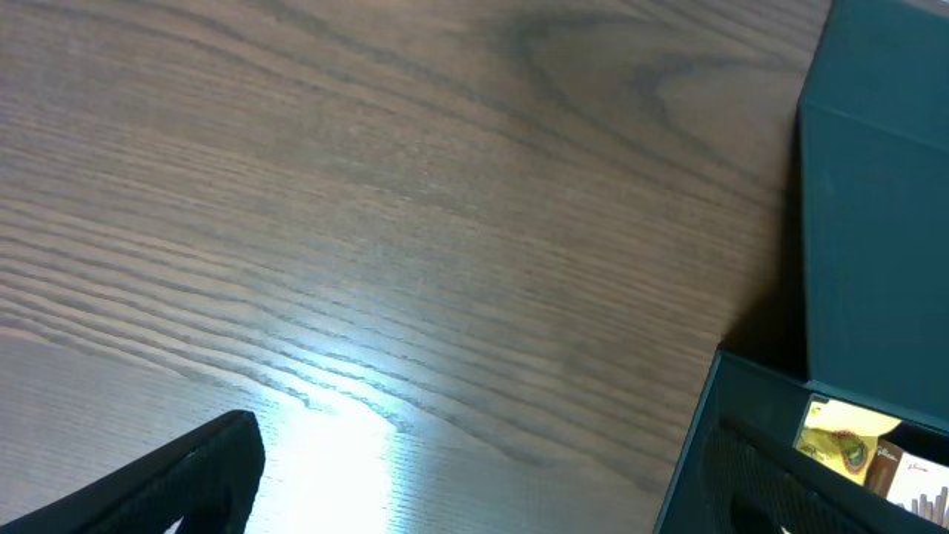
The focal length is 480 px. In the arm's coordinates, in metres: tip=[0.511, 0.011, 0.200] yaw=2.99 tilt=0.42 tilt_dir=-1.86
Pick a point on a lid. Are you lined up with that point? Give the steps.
Lid: at (875, 98)
Where the gripper would land: (456, 308)
Offset right in the image ≈ 0.264 m
Offset up in the image ≈ 0.135 m
Image right, in the arm's axes = (cos(yaw), sin(yaw)) = (cos(2.99), sin(2.99)) = (-0.989, 0.151)
Image up, in the arm's axes = (-sin(yaw), cos(yaw)) = (-0.151, -0.989)
Move = offset right × image right + offset up × image up = 0.264 × (-0.989, 0.151) + 0.135 × (-0.151, -0.989) = (-0.281, -0.094) m
Target = tip + move = (0.511, 0.011) + (-0.281, -0.094) = (0.230, -0.083) m
Length of the move = √((-0.281)² + (-0.094)²) = 0.296 m
Lined up (within 0.02 m)? 0.296 ≥ 0.02, so no
